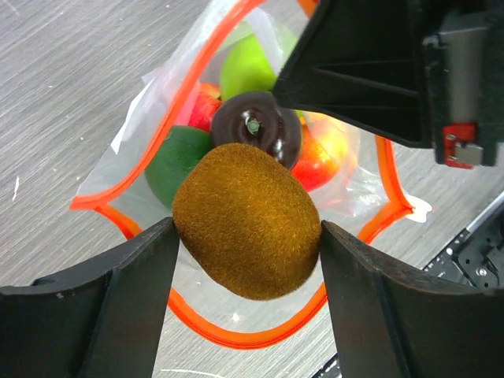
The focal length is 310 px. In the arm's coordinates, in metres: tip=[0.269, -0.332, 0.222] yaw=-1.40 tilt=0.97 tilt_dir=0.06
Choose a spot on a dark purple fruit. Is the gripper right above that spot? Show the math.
Dark purple fruit: at (261, 125)
Going straight down, the gripper lands at: (247, 225)
Gap right in the picture ~ 0.015 m
Gap up in the picture ~ 0.062 m
Picture right, in the arm's axes = (cos(yaw), sin(yaw)) = (cos(-1.40), sin(-1.40)) = (0.170, -0.985)
Picture up, in the arm's axes = (-sin(yaw), cos(yaw)) = (0.985, 0.170)
Move = gap right * picture right + gap up * picture up = 0.015 * (0.170, -0.985) + 0.062 * (0.985, 0.170) = (0.064, -0.004) m
Target = tip + move = (0.269, -0.332) + (0.064, -0.004) = (0.333, -0.336) m
Distance to move = sqrt(0.064**2 + (-0.004)**2) = 0.064 m
Lined up (within 0.02 m)? 0.064 >= 0.02, so no
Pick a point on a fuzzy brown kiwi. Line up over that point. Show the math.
Fuzzy brown kiwi: at (249, 220)
Going straight down, the gripper lands at: (247, 225)
Gap right in the picture ~ -0.004 m
Gap up in the picture ~ 0.003 m
Picture right, in the arm's axes = (cos(yaw), sin(yaw)) = (cos(-1.40), sin(-1.40)) = (0.170, -0.985)
Picture up, in the arm's axes = (-sin(yaw), cos(yaw)) = (0.985, 0.170)
Move = gap right * picture right + gap up * picture up = -0.004 * (0.170, -0.985) + 0.003 * (0.985, 0.170) = (0.002, 0.004) m
Target = tip + move = (0.269, -0.332) + (0.002, 0.004) = (0.271, -0.328) m
Distance to move = sqrt(0.002**2 + 0.004**2) = 0.004 m
Already lined up (within 0.02 m)? 0.004 < 0.02, so yes
